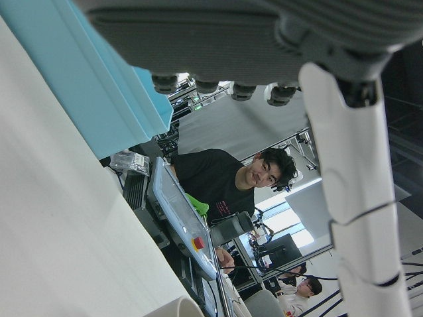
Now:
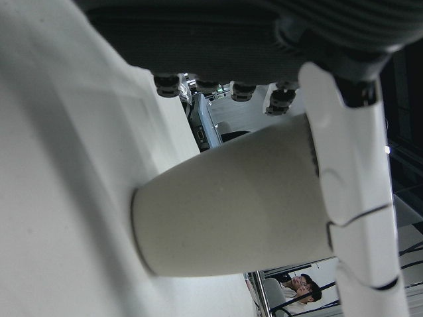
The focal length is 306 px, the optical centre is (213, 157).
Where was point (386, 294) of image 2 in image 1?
moved
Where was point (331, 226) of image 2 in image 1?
on the gripper
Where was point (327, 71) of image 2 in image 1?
on the gripper
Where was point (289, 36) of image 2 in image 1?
on the gripper
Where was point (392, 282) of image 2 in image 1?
on the gripper
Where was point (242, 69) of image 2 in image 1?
on the gripper
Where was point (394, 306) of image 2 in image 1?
on the gripper
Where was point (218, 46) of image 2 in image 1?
on the gripper
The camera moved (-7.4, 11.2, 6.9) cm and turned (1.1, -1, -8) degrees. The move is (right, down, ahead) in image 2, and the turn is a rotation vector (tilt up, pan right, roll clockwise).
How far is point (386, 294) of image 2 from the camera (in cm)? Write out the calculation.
In image 1: it moved, so can't triangulate
Depth ≈ 8.6 cm
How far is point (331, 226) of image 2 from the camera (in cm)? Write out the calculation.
In image 1: it moves with the camera, so can't triangulate
Depth ≈ 8.8 cm
